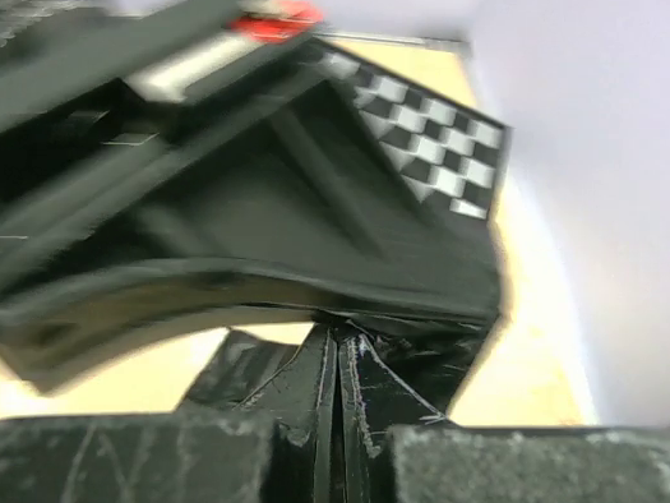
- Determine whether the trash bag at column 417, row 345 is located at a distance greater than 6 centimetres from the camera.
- yep
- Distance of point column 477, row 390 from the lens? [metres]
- 0.532 metres
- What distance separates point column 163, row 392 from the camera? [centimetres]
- 45.0 centimetres
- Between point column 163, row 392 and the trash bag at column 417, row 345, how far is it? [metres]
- 0.372 metres
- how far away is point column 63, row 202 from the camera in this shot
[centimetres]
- 9.3 centimetres
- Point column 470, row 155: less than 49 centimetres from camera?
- nope
